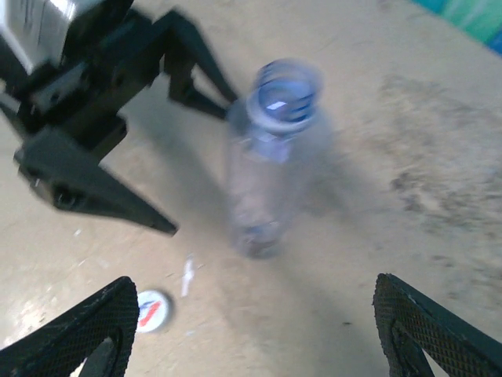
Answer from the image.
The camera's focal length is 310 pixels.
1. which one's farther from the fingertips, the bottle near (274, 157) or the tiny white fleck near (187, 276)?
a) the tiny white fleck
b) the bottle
a)
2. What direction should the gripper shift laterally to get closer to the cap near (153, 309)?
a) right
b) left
b)
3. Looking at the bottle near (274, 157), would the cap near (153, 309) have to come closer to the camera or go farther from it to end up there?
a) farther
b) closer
b)
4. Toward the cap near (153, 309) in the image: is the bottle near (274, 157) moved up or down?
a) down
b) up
a)
